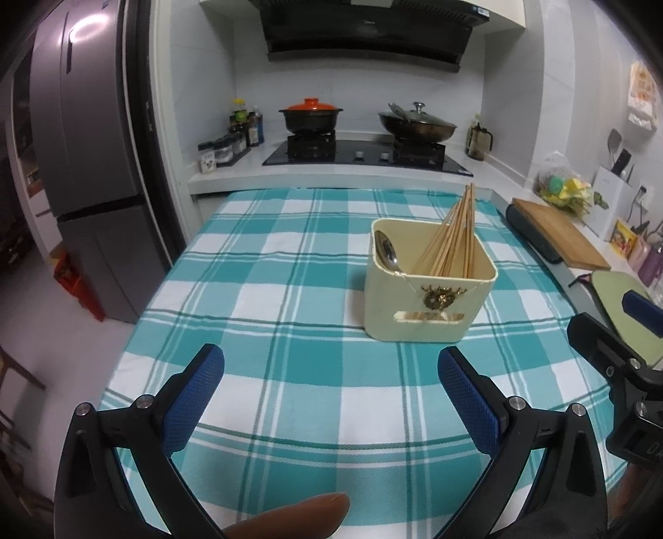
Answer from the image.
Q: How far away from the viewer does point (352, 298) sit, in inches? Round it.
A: Close to 16 inches.
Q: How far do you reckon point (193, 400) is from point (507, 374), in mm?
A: I get 385 millimeters.
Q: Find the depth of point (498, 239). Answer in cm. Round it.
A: I'd estimate 56 centimeters.
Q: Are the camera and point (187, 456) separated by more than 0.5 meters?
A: no
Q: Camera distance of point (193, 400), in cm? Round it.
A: The camera is 8 centimeters from point (193, 400).
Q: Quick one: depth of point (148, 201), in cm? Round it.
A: The camera is 69 centimeters from point (148, 201).
